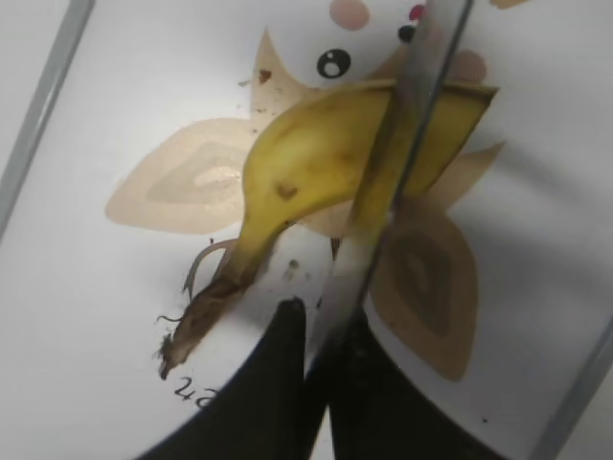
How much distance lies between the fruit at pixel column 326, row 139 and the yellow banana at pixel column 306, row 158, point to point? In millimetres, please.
8 mm
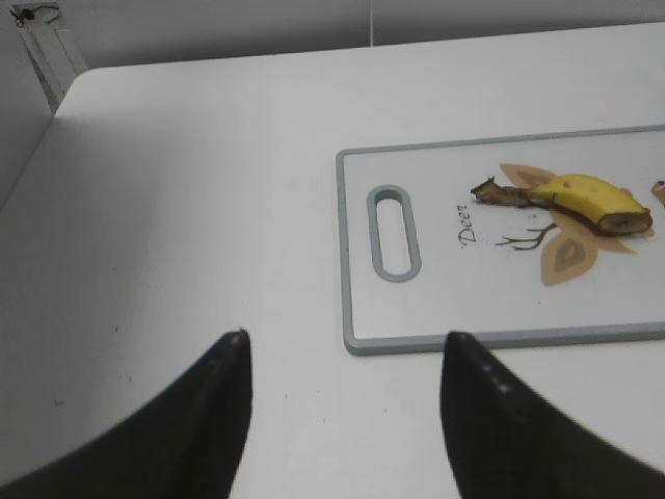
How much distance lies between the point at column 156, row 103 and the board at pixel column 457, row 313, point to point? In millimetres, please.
433 mm
